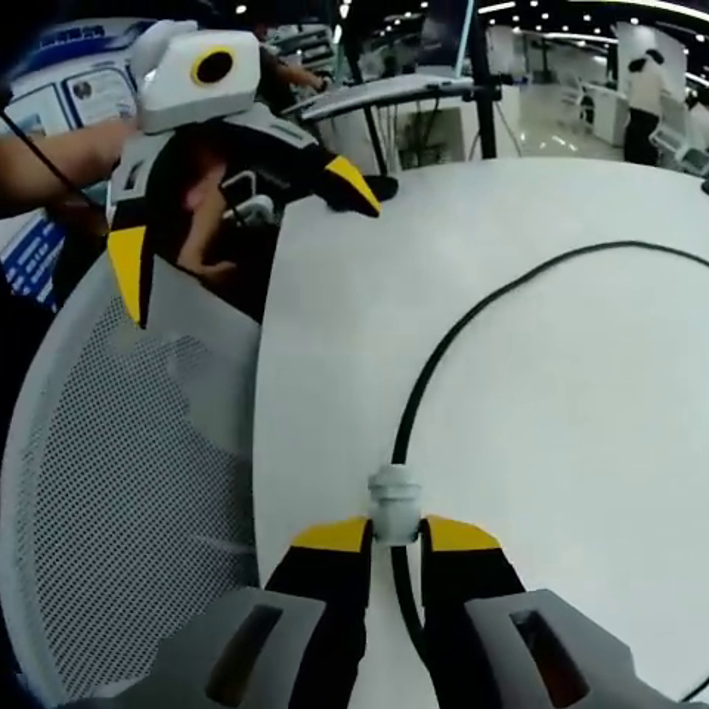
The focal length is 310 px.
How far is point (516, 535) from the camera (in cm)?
14.9
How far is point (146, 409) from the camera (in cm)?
17.2
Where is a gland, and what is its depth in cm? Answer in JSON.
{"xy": [395, 499], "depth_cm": 11.2}
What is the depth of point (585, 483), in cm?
15.4
